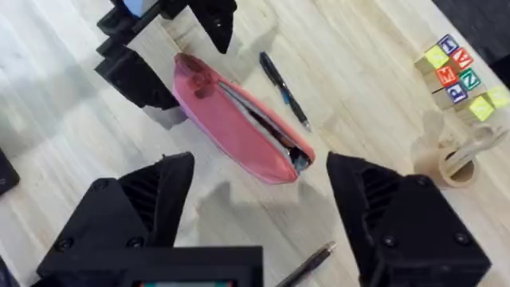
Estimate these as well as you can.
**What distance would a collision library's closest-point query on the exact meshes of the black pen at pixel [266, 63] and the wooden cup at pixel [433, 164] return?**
About 17cm.

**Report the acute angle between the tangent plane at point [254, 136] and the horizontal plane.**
About 49°.

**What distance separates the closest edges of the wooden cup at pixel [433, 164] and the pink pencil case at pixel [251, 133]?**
About 18cm.

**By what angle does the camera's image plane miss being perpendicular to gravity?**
About 10°.

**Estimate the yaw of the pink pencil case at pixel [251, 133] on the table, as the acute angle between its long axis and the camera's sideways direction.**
About 40°.

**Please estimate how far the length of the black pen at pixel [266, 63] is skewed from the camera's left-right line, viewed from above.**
About 58°.

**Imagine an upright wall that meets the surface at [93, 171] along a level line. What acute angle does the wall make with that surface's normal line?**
About 0°.

